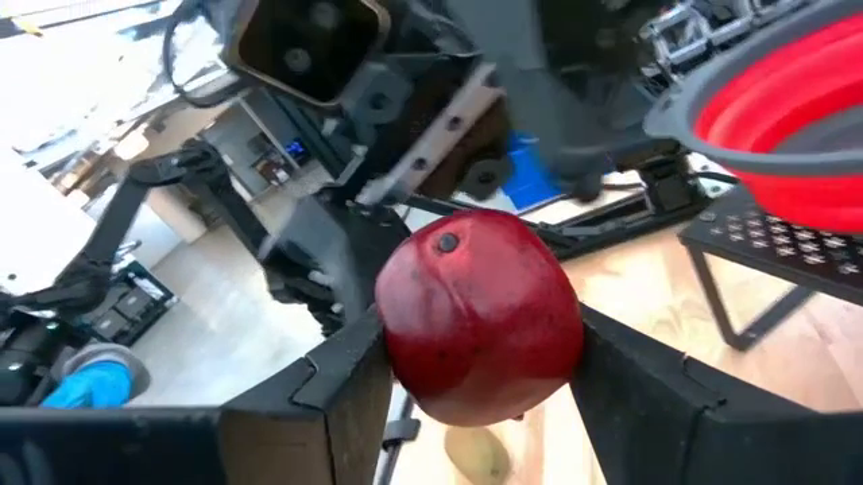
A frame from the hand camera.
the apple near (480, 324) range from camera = 3.1 in
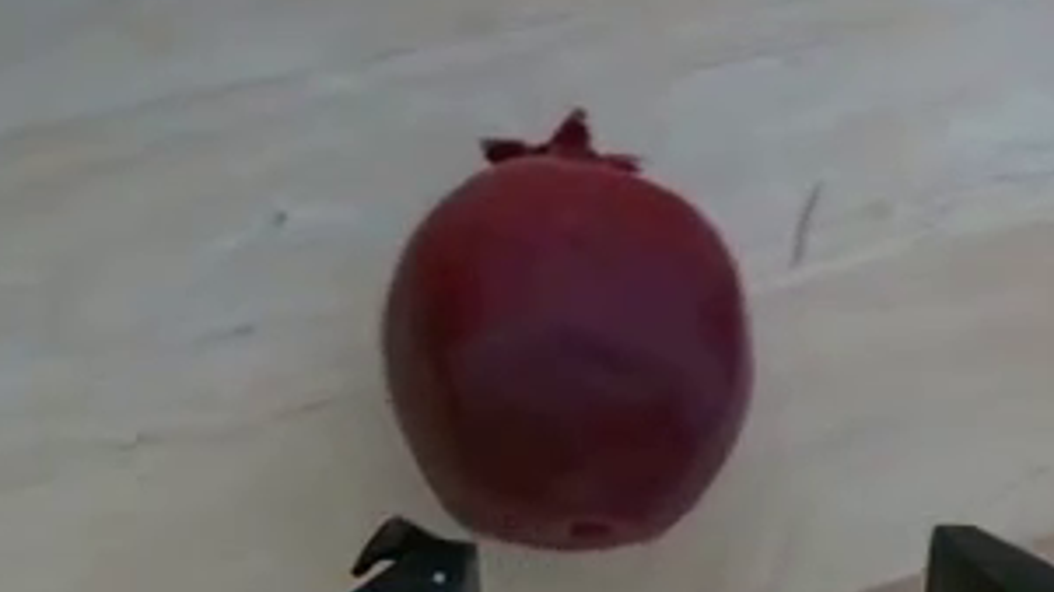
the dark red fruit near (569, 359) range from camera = 5.0 in
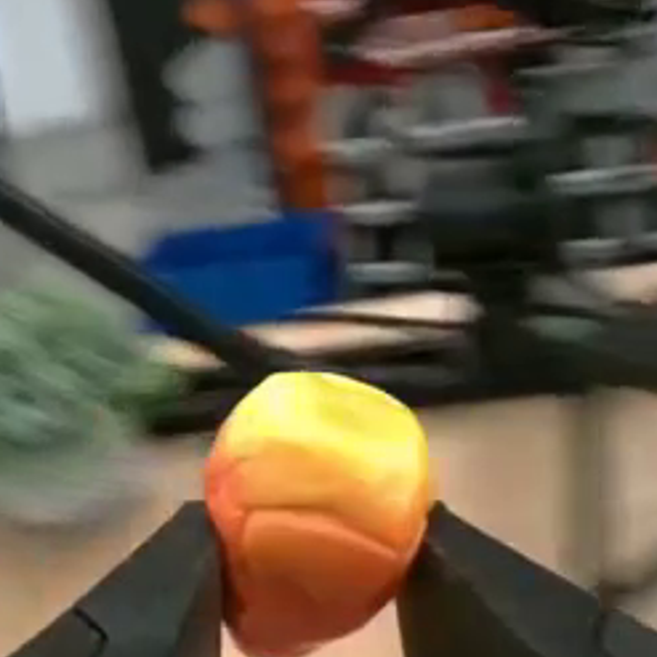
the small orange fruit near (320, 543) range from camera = 3.5 in
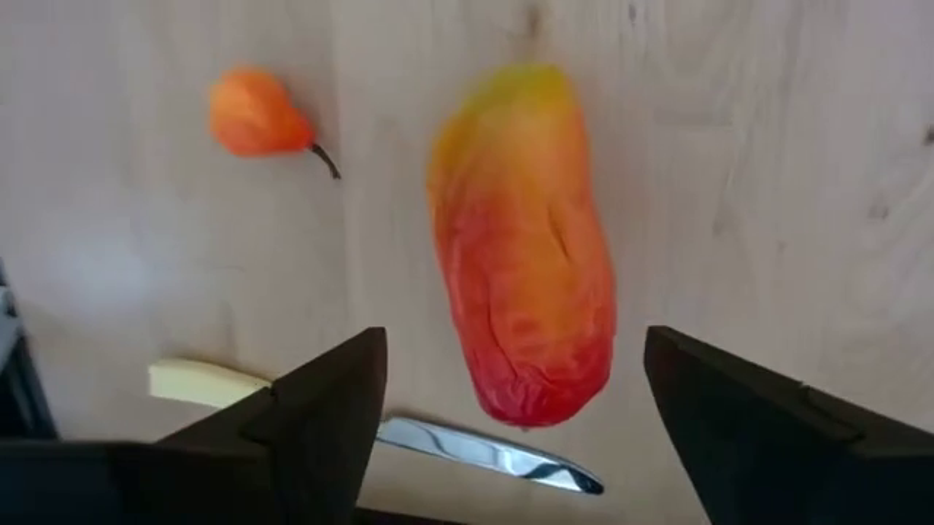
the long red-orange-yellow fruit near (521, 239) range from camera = 5.2 in
